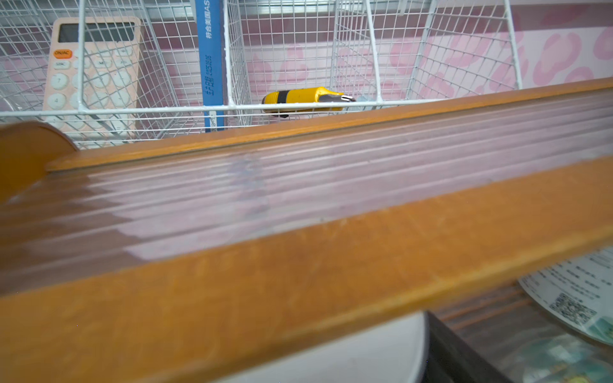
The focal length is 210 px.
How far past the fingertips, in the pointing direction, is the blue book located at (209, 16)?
Still 12.0 centimetres.
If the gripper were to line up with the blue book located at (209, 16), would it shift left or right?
Left.
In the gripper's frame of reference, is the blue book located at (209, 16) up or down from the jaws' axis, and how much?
Move the gripper 12.2 centimetres up.
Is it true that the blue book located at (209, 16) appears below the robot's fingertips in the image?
No.
